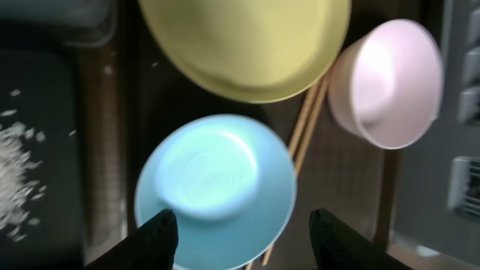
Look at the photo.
<question>am i left of the light blue bowl at pixel x=217, y=175
Return a boolean.</question>
<answer>False</answer>
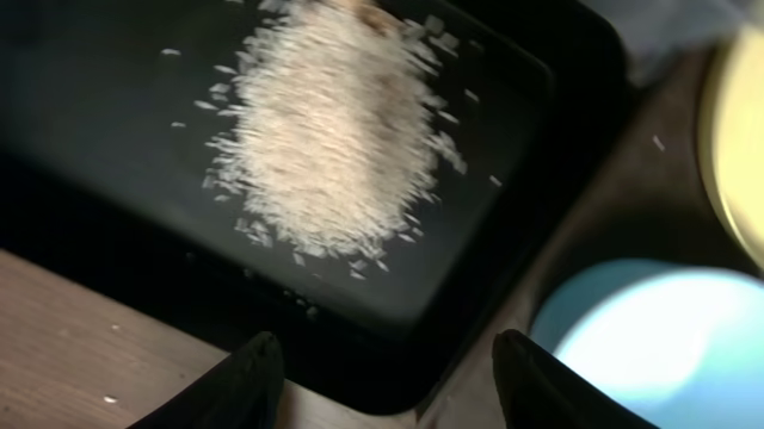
<question>am i left of the black tray at pixel x=112, y=215
Return a boolean.</question>
<answer>False</answer>
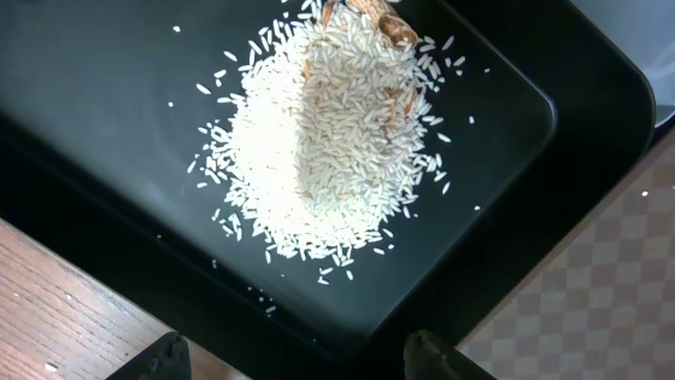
<question>am i left of the black tray at pixel x=54, y=136
Return a boolean.</question>
<answer>False</answer>
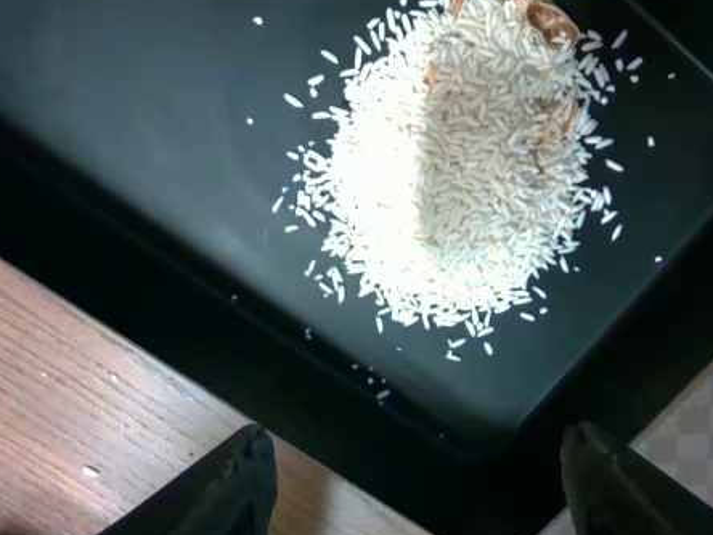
<question>am i left of the black tray at pixel x=110, y=74
Return a boolean.</question>
<answer>False</answer>
